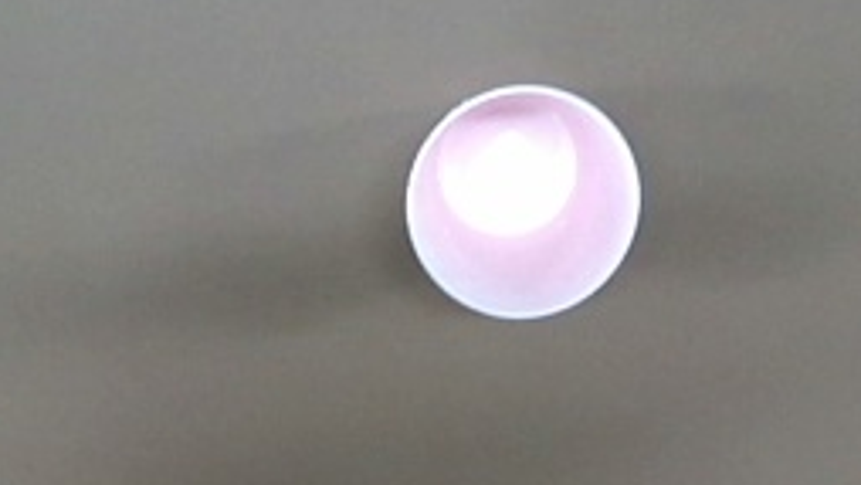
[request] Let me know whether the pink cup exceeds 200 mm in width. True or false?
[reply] False.
